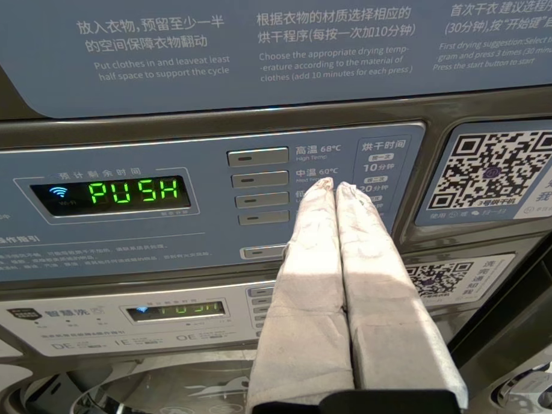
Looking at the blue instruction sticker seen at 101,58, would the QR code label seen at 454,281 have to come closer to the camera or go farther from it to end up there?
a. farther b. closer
b
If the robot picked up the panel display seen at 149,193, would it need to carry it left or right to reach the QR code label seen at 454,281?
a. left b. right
b
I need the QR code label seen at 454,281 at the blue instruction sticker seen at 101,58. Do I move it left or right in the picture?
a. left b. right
a
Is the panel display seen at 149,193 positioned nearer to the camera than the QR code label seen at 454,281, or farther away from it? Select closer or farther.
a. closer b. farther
a
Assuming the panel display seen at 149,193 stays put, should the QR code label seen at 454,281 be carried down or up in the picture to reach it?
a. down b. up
b
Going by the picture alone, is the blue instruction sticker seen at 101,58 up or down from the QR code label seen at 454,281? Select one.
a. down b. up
b
